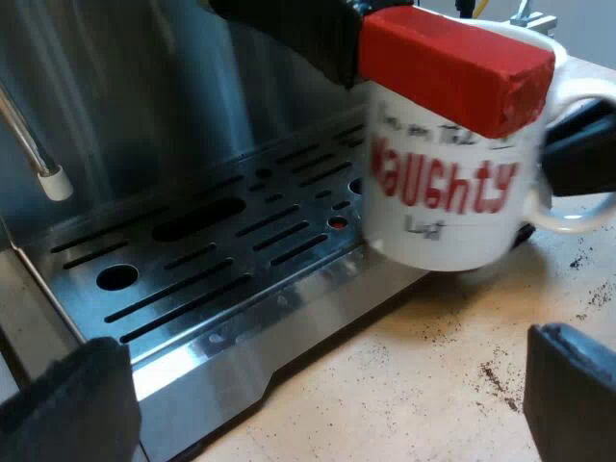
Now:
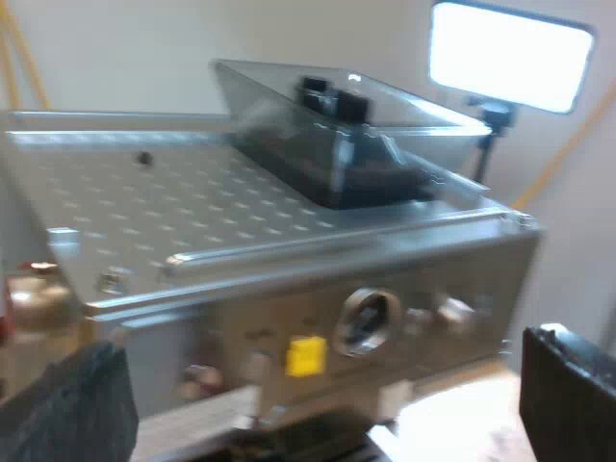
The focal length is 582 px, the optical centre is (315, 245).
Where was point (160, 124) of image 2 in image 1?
out of view
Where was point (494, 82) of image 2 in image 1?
out of view
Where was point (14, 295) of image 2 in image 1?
out of view
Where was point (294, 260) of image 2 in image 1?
out of view
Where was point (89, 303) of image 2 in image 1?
out of view
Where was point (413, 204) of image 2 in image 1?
out of view
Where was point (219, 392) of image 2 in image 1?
out of view
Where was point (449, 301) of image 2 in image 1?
out of view
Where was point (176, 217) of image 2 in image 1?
out of view
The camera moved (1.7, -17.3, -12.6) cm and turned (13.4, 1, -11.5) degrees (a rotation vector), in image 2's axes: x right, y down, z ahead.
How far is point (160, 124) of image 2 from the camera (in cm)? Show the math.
In image 1: out of view, so can't triangulate
Depth by eye: about 43.8 cm
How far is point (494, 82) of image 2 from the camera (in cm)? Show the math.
In image 1: out of view, so can't triangulate
Depth by eye: about 88.0 cm
